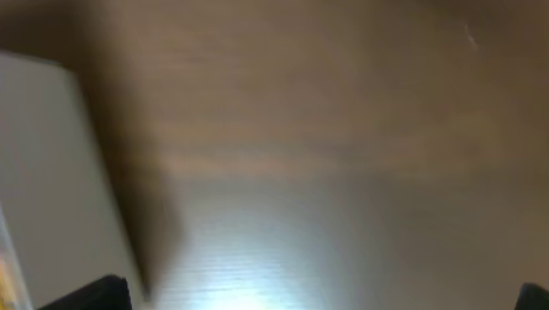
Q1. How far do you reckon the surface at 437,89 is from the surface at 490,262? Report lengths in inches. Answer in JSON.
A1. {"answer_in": 5.0}

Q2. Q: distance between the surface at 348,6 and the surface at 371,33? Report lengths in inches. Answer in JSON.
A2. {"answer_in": 1.0}

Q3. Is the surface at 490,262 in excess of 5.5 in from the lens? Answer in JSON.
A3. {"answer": true}

